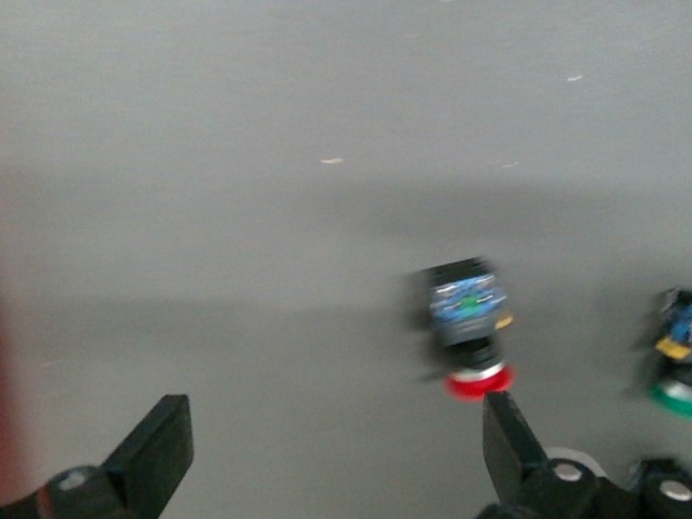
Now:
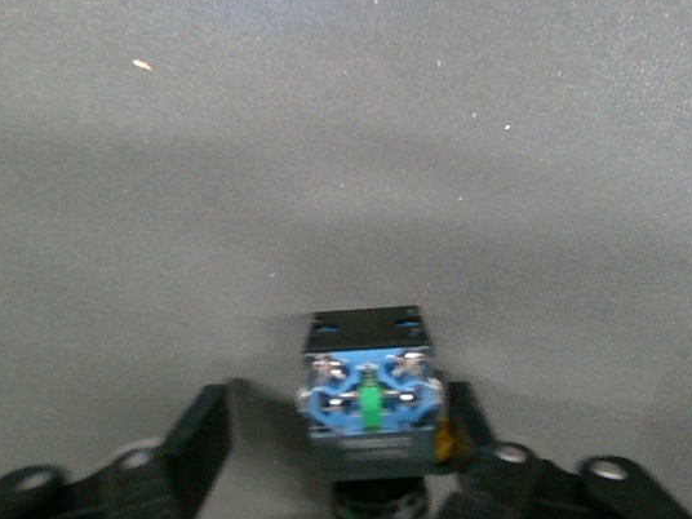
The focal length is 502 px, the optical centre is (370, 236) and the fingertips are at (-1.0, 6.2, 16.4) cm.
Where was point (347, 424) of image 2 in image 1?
[456, 316]
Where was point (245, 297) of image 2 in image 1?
[389, 267]
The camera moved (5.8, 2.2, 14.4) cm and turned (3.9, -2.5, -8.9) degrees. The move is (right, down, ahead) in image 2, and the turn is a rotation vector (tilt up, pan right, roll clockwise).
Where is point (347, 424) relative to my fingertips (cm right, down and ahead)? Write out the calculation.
Match in image 1: (456, 316)
Lens distortion: small
Without the rotation = (456, 316) rotated by (-3.9, 2.5, 8.9) degrees = (464, 367)
Parallax in x = 464 - 347 = 117 px
Pixels from centre = 464 - 370 = 94 px
Depth = (focal length × move right - pixels from centre × move ahead) / parallax = (502 × 5.8 - 94 × 14.4) / 117 = (2911.6 - 1353.6) / 117 = 1558 / 117 = 13.3 cm
Right of the camera = (x - centre x) × depth / focal length = (347 - 370) × 13.3 / 502 = -0.6 cm
Down from the camera = (y - centre y) × depth / focal length = (424 - 236) × 13.3 / 502 = 5.0 cm
From the fingertips = (right, down, depth) - fingertips = (-0.6, 5.0, 13.3) - (-1.0, 6.2, 16.4) = (0.4, -1.2, -3.1) cm
Between the fingers? maybe
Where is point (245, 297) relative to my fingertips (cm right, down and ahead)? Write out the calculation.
Match in image 1: (389, 267)
Lens distortion: small
Without the rotation = (389, 267) rotated by (-3.9, 2.5, 8.9) degrees = (403, 306)
Parallax in x = 403 - 245 = 158 px
Pixels from centre = 403 - 370 = 33 px
Depth = (focal length × move right - pixels from centre × move ahead) / parallax = (502 × 5.8 - 33 × 14.4) / 158 = (2911.6 - 475.2) / 158 = 2436.4 / 158 = 15.4 cm
Right of the camera = (x - centre x) × depth / focal length = (245 - 370) × 15.4 / 502 = -3.8 cm
Down from the camera = (y - centre y) × depth / focal length = (297 - 236) × 15.4 / 502 = 1.9 cm
From the fingertips = (right, down, depth) - fingertips = (-3.8, 1.9, 15.4) - (-1.0, 6.2, 16.4) = (-2.8, -4.3, -1.0) cm
Between the fingers? no
